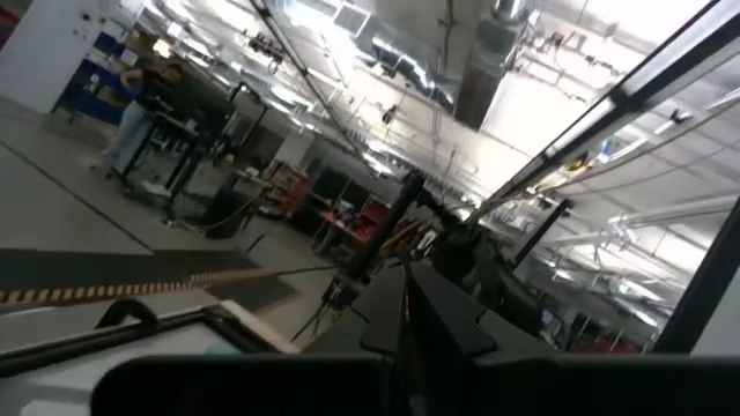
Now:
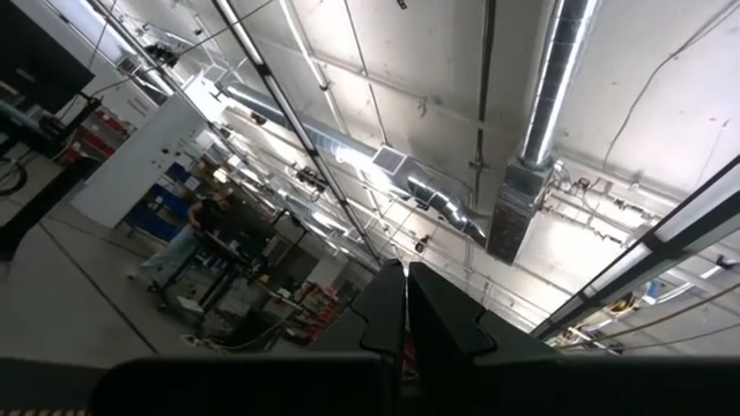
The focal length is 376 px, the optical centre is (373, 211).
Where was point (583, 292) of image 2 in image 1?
[544, 153]
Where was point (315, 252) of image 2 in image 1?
[279, 130]
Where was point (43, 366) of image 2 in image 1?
[16, 254]
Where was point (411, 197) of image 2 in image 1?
[376, 62]
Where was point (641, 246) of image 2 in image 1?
[604, 103]
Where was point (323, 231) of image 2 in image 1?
[285, 107]
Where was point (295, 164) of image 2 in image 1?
[246, 31]
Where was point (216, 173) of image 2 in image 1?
[156, 46]
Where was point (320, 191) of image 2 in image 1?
[278, 61]
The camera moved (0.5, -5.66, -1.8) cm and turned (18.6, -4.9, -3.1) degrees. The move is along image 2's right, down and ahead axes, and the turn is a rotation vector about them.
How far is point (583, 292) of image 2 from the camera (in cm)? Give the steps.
Match in image 1: (544, 153)
Lens distortion: small
Corrected for the turn = (544, 153) rotated by (-18.6, 4.9, 3.1) degrees = (586, 287)
Parallax in y = 287 - 292 = -5 px, too small to triangulate
Depth ≈ 288.7 cm
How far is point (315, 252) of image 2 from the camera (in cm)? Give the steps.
Match in image 1: (279, 130)
Lens distortion: small
Corrected for the turn = (279, 130) rotated by (-18.6, 4.9, 3.1) degrees = (315, 250)
Parallax in y = 250 - 252 = -2 px, too small to triangulate
Depth ≈ 557.9 cm
